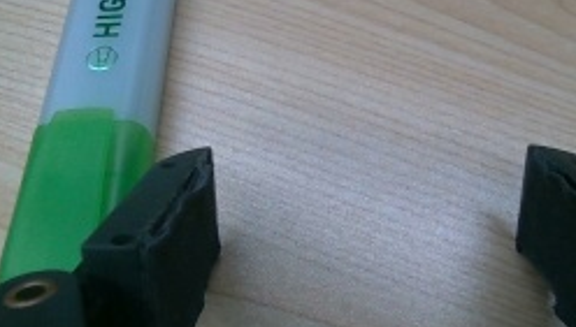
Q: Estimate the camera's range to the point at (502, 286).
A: ~10.1 centimeters.
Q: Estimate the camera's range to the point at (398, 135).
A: ~11.9 centimeters.
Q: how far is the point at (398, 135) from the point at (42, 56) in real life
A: ~9.5 centimeters.
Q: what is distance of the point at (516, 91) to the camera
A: ~12.3 centimeters.
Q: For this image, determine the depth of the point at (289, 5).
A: ~14.1 centimeters.
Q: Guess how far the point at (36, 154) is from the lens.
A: ~10.6 centimeters.
